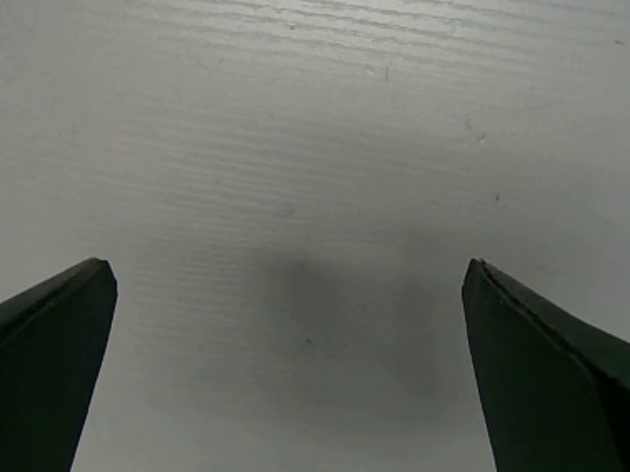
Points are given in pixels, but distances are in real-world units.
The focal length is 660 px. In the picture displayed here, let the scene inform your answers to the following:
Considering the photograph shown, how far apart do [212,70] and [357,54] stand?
5.3cm

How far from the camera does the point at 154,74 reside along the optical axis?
0.24m

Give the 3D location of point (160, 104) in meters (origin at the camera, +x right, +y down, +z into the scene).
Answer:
(-0.057, -0.049, 0.241)

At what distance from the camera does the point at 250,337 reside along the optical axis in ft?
0.86

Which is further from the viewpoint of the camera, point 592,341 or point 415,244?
point 415,244

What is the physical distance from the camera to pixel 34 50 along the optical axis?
9.43 inches

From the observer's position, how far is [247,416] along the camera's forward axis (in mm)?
269

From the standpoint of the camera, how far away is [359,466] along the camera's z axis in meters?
0.27

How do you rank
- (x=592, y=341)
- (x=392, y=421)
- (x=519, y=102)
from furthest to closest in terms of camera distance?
(x=392, y=421) → (x=519, y=102) → (x=592, y=341)

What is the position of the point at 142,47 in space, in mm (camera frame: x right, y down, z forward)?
(-63, -69, 236)

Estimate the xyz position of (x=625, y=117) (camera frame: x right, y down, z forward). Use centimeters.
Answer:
(11.1, -4.2, 22.9)

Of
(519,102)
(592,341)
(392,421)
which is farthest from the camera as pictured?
(392,421)

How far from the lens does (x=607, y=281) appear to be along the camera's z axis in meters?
0.24

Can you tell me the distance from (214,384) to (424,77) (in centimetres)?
14.6

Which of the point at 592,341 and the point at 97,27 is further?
the point at 97,27

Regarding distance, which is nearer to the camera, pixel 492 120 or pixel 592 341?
pixel 592 341

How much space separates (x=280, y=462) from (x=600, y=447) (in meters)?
0.21

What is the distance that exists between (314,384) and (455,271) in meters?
0.07

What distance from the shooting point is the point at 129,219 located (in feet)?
0.83

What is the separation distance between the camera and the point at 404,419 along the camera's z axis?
0.26 meters

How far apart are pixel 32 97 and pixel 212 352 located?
121mm

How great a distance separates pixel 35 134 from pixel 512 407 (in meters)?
0.20

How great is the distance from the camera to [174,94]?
9.42 inches
